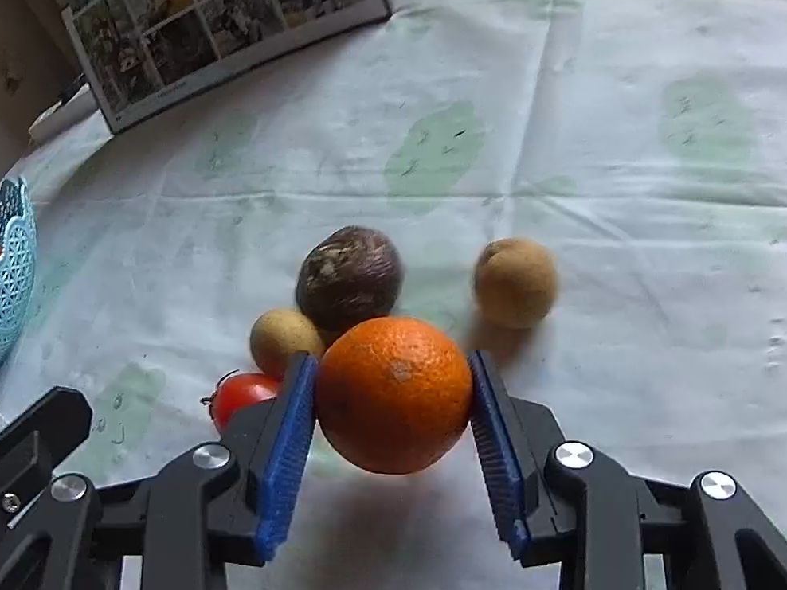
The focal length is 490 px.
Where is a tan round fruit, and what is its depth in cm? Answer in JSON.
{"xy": [514, 282], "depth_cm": 13.8}
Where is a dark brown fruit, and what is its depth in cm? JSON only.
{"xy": [350, 278], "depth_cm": 16.0}
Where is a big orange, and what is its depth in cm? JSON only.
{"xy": [394, 382], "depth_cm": 10.4}
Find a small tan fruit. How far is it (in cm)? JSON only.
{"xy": [283, 332], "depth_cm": 15.4}
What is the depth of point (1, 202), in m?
0.320
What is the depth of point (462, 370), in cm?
11.1
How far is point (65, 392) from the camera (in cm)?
10.8
